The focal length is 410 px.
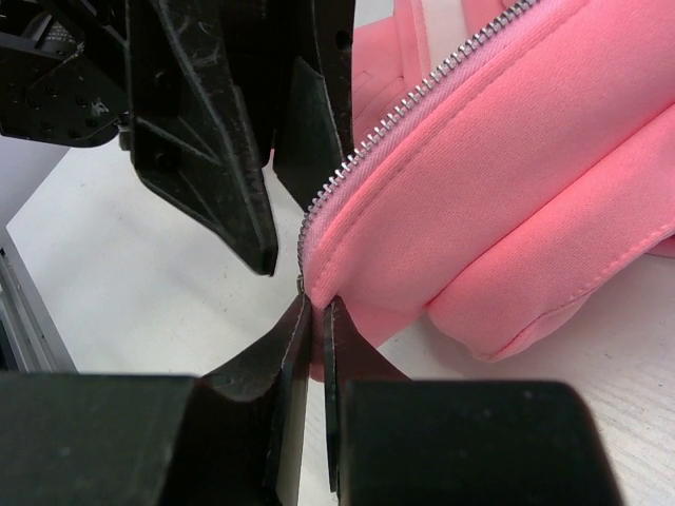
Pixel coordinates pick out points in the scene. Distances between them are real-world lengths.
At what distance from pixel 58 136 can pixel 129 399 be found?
26.5 centimetres

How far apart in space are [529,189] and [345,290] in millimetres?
69

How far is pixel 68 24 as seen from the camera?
0.19 meters

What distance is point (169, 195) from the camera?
0.503 feet

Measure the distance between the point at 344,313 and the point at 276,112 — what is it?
0.11 m

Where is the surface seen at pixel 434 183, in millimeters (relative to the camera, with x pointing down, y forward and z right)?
(-23, 127, 30)

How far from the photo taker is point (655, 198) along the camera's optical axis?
13.0 cm

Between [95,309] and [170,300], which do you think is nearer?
[170,300]

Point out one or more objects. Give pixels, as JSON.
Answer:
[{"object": "zipper teeth", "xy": [422, 90]}]

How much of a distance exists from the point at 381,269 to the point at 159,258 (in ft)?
1.08

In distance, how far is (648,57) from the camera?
11.7 cm

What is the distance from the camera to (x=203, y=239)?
385mm

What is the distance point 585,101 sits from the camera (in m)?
0.12

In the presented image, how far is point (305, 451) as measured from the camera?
23.8cm

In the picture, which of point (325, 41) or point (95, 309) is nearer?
point (325, 41)

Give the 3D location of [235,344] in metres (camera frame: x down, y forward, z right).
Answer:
(0.062, 0.304, -0.075)

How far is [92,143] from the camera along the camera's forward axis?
24.6 cm

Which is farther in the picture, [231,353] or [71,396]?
[231,353]
